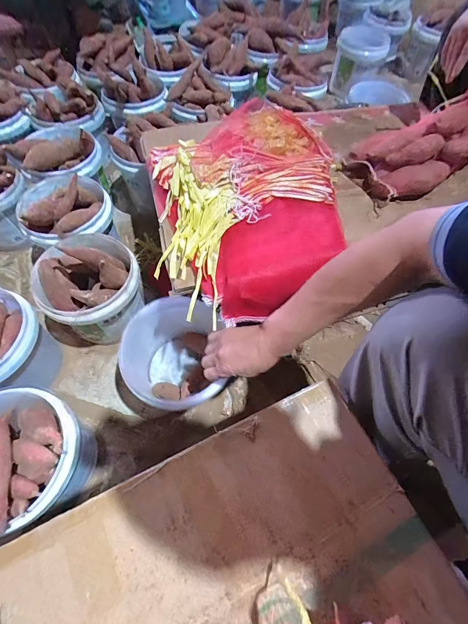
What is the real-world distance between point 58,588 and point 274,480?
244mm

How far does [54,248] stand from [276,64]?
1097mm

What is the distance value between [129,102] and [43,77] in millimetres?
368

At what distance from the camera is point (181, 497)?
0.349 m

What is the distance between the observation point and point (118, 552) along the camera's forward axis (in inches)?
12.66

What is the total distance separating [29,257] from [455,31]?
1.166m

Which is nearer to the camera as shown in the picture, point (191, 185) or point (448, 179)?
point (191, 185)

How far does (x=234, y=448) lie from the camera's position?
0.373m

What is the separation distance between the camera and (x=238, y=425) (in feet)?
1.266

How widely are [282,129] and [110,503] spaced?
2.352 ft

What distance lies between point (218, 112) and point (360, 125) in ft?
1.372

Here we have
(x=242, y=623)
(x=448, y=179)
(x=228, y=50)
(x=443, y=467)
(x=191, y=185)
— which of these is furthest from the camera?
(x=228, y=50)

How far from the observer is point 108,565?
1.041ft

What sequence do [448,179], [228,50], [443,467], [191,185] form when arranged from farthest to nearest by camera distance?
[228,50] > [448,179] > [191,185] > [443,467]

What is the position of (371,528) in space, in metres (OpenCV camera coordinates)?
(0.154, 0.242, 0.343)

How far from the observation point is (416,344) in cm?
29.7

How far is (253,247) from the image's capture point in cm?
52.5

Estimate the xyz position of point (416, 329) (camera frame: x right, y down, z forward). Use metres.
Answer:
(0.177, 0.017, 0.297)

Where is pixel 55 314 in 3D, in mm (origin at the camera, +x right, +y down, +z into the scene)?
(-350, 5, 602)

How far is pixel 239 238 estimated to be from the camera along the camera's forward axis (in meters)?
0.527

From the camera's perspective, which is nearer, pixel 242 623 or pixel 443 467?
pixel 242 623

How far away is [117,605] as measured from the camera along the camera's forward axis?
0.304m

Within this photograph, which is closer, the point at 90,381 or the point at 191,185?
the point at 191,185
